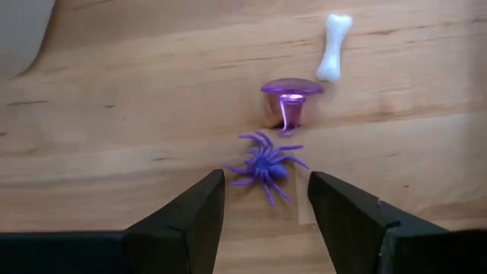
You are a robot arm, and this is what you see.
Input: With a dark bar growing down from the image's top, would the smooth whitish bone stay uncovered longer than the purple spider?
Output: no
Input: A vertical line starts at the photo's centre and slides sideways. To reach a side edge without ever crossing the smooth whitish bone, which way should it slide, left or right?
Output: left
